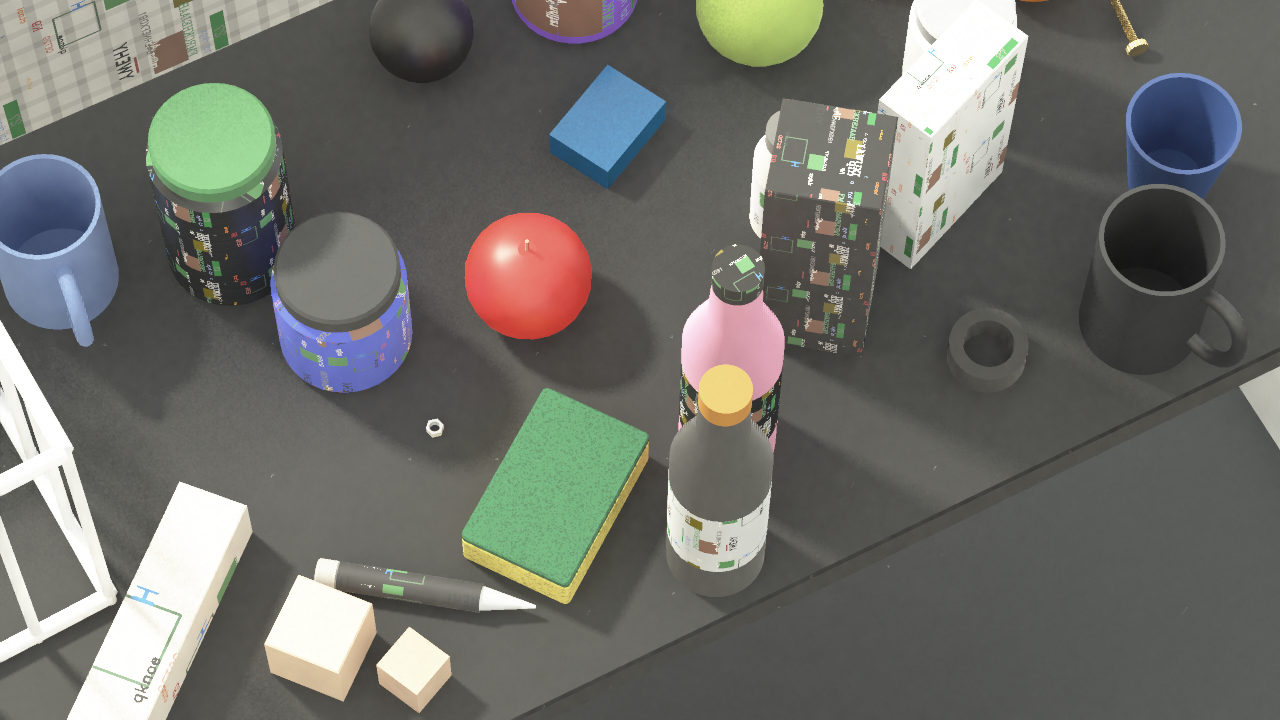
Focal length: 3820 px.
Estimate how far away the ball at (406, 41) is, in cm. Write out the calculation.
True size ≈ 6.4 cm
Opposite edges: (370, 41), (472, 41)
Apparent size = 472 − 370 = 102 px
Depth = focal length × true size / apparent size = 3820 × 6.4 / 102 = 239.7 cm
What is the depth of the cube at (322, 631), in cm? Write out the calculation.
True size ≈ 6.2 cm
Opposite edges: (301, 684), (339, 591)
Apparent size = √((339 − 301)² + (684 − 591)²) = 100 px
Depth = focal length × true size / apparent size = 3820 × 6.2 / 100 = 236.8 cm
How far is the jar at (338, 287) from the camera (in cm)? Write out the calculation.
True size ≈ 11.5 cm
Opposite edges: (331, 213), (350, 391)
Apparent size = √((350 − 331)² + (391 − 213)²) = 179 px
Depth = focal length × true size / apparent size = 3820 × 11.5 / 179 = 245.4 cm
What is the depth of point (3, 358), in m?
2.127
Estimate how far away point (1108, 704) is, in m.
3.183
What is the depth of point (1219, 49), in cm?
247.3
